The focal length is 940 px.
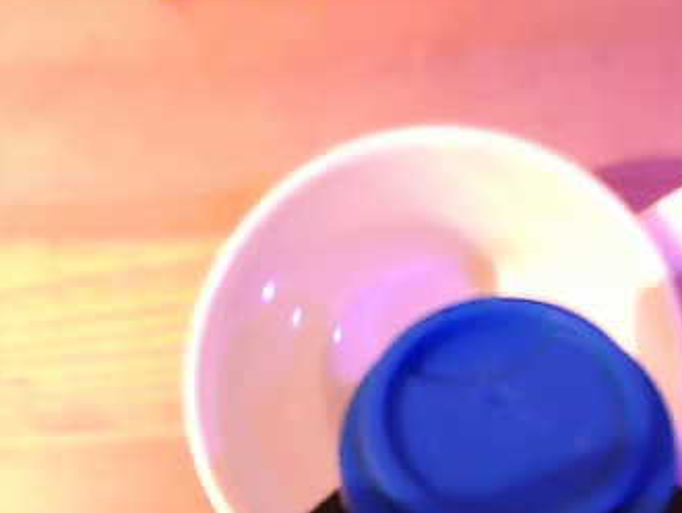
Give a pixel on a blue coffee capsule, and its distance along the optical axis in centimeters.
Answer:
[509, 454], 8.3 centimeters

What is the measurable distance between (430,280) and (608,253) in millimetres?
67

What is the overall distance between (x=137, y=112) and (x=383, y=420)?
18.0 cm

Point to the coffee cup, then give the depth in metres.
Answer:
(284, 358), 0.194 metres

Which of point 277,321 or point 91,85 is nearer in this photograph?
point 277,321

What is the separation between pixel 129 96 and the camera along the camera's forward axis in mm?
250

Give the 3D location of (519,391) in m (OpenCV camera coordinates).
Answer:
(0.017, 0.013, 0.087)

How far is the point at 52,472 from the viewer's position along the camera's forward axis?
0.772 ft

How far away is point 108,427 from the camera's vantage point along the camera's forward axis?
236 millimetres

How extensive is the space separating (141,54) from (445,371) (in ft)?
0.60

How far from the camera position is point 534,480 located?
0.267 ft

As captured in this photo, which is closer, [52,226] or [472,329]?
[472,329]

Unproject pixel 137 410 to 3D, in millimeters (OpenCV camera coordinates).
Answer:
(-49, 37, 236)

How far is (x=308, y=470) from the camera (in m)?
0.19

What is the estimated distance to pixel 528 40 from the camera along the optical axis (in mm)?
242

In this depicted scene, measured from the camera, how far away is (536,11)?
0.799 feet

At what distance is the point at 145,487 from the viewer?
23.3cm

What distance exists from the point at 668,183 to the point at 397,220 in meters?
0.08

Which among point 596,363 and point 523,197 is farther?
point 523,197
